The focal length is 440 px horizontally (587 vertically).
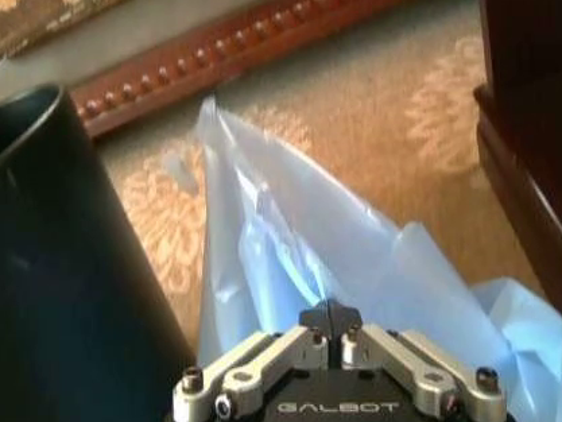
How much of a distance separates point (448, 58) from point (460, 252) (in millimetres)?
364

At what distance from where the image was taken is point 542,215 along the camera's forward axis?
34.2cm

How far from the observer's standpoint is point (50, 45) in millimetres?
817

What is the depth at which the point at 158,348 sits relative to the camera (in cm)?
34.0

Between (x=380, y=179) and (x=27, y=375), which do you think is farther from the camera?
(x=380, y=179)

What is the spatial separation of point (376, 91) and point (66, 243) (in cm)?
56.2

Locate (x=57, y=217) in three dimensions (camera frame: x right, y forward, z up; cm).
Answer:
(-13.4, 26.8, -0.3)

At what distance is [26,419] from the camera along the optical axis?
0.842 ft

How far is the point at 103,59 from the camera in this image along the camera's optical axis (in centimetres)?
84.5

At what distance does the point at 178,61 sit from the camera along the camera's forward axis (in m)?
0.822

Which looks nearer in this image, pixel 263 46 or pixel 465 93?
pixel 465 93

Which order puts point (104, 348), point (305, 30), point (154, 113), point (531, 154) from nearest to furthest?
1. point (104, 348)
2. point (531, 154)
3. point (305, 30)
4. point (154, 113)

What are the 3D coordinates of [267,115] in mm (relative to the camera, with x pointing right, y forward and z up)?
(-25, 823, 136)

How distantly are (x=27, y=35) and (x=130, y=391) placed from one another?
64.6 centimetres

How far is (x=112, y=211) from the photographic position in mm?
322

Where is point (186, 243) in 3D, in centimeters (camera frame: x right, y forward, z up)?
(-13.7, 64.8, -3.4)

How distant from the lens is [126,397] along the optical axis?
0.306 m

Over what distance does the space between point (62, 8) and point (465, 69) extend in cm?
66.1

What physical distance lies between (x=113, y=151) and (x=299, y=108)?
0.469 meters

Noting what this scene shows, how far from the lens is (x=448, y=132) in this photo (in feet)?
1.879

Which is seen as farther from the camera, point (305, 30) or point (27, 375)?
point (305, 30)

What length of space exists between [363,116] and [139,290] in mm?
456

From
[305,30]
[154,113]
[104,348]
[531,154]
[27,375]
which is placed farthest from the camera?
[154,113]
